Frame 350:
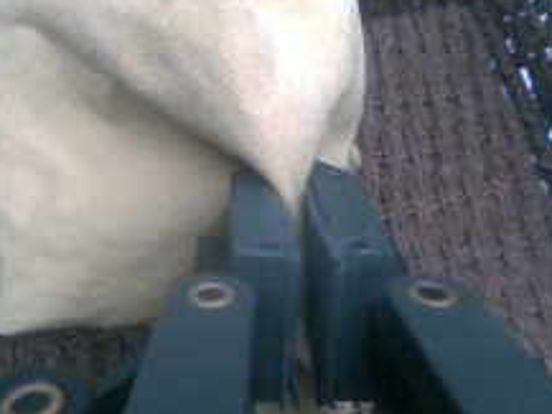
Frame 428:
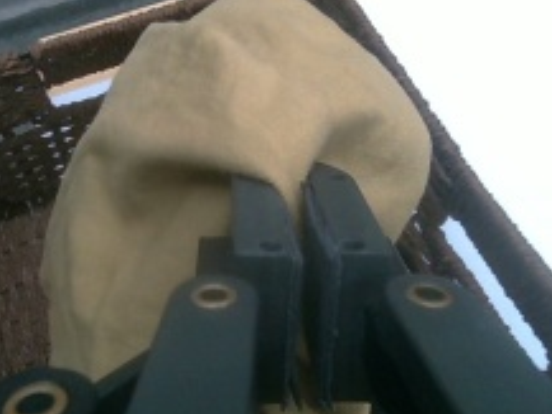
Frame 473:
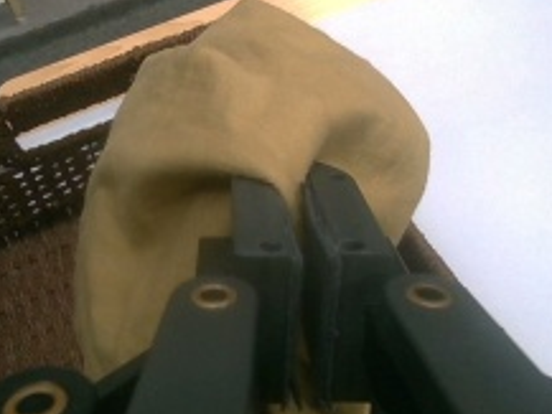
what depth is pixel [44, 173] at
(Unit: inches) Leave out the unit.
14.3
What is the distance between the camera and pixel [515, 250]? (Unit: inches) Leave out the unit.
15.5
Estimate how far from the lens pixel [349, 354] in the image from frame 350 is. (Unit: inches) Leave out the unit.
3.3
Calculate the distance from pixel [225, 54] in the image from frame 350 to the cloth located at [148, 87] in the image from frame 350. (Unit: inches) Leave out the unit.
0.6
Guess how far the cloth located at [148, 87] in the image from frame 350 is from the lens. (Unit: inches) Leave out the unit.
3.6
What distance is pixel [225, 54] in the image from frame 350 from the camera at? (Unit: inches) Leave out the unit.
3.5
